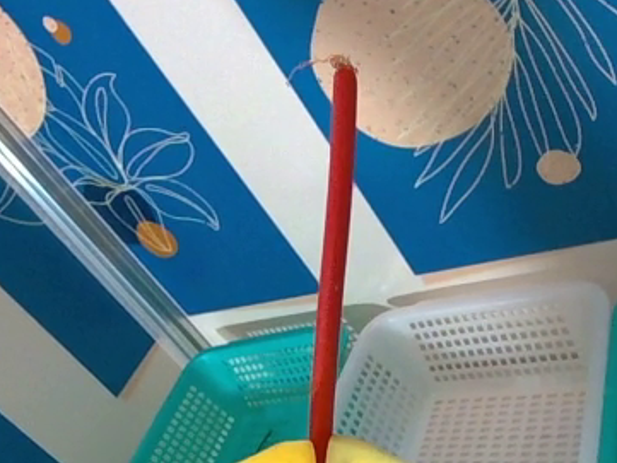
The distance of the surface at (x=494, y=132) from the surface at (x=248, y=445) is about 50.9 cm.
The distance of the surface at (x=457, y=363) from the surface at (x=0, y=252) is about 54.7 cm.
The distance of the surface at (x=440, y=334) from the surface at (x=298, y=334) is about 17.8 cm.
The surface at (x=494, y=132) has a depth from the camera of 56.8 cm.
